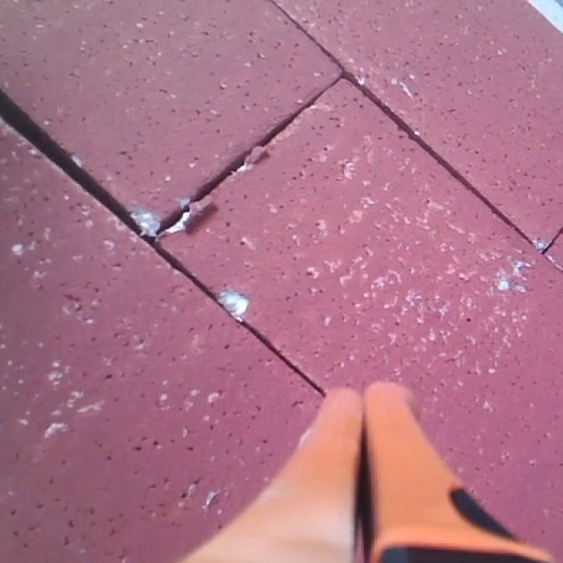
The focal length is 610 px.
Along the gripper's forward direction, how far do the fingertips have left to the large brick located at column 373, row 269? about 14.4 centimetres
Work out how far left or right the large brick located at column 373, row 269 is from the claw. right by 0.3 centimetres
